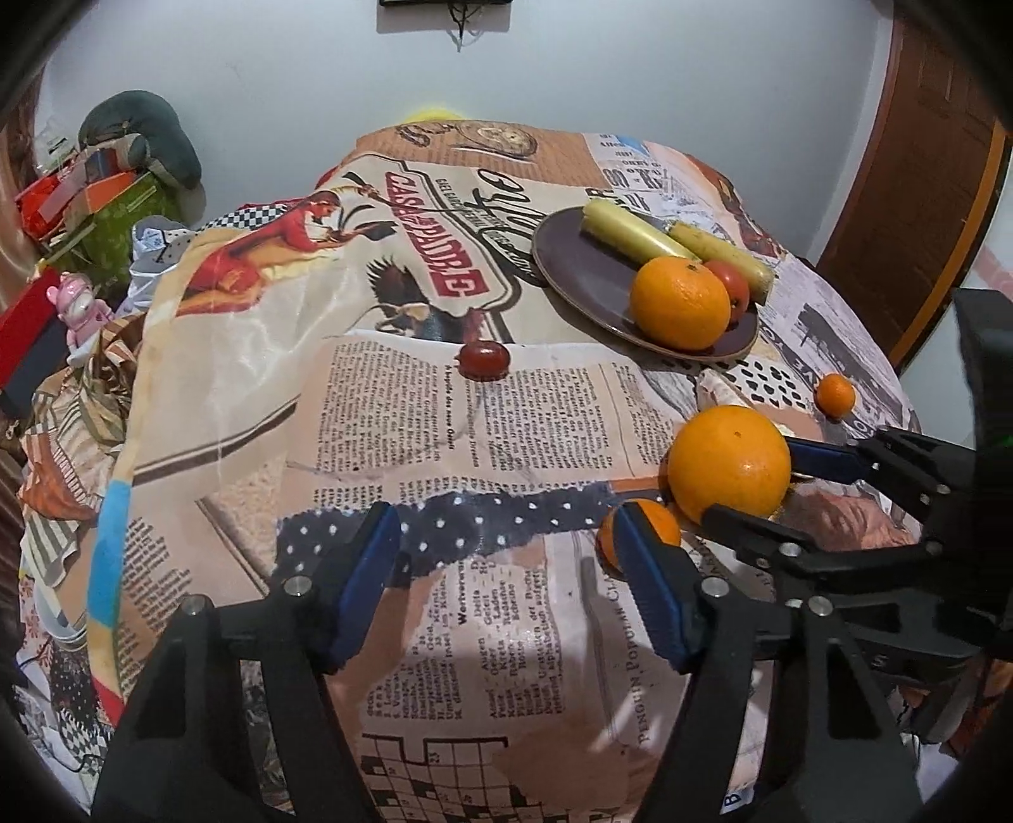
Where would you grab the small orange fruit at pixel (680, 304), its left or right side, to pull it out toward the nearest side edge of the image?
(1) right (2) left
(1) right
If this image were split down the middle into two tiles, which tile would lack the small orange fruit at pixel (680, 304), left or right?
(1) right (2) left
(2) left
Does the small orange fruit at pixel (680, 304) need a smaller clear spot on the shelf than the small dark red fruit at pixel (483, 361) before the robot sets it down?
(1) yes (2) no
(2) no
